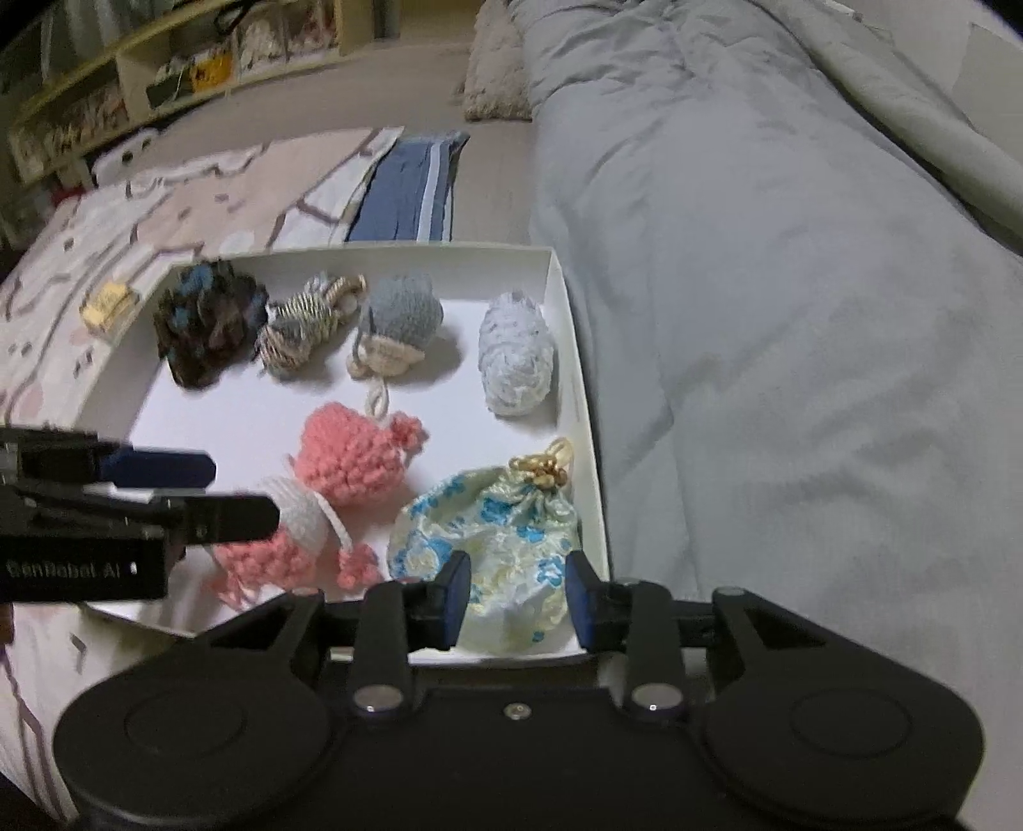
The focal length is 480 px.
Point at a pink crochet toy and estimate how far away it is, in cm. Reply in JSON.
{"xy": [350, 459], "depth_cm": 21.1}
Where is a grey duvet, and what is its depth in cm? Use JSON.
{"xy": [800, 316], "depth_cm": 15.8}
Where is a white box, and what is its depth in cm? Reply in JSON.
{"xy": [247, 419], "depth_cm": 27.0}
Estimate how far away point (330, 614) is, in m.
0.084
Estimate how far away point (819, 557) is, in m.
0.116
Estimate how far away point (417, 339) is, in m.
0.276
